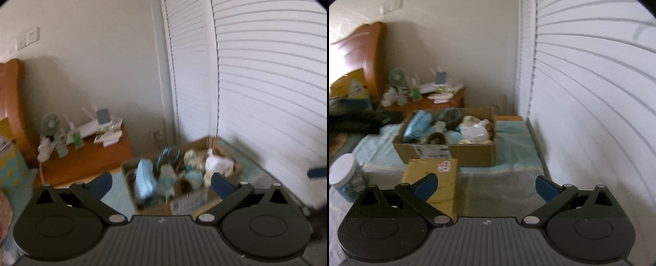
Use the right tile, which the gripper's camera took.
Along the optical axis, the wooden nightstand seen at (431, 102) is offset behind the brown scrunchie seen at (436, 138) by 42 cm.
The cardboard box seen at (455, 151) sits 29 cm from the camera.
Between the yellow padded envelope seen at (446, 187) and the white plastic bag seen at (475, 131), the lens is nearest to the yellow padded envelope.
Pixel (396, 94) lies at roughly 79 cm from the camera.
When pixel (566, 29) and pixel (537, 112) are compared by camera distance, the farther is pixel (537, 112).
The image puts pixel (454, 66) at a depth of 86 cm.
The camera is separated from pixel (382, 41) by 64 cm.
